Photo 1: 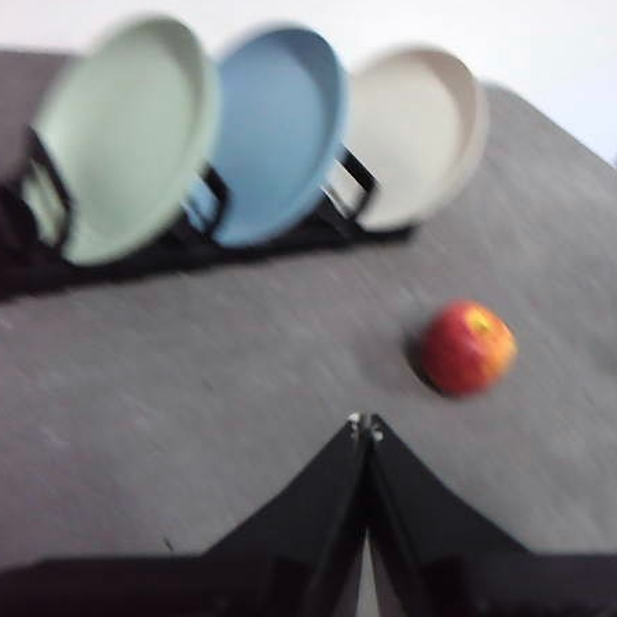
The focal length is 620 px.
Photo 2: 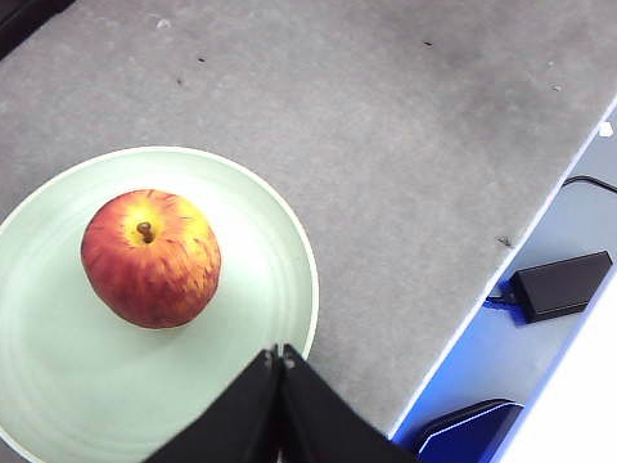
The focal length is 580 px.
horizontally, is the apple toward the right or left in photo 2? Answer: left
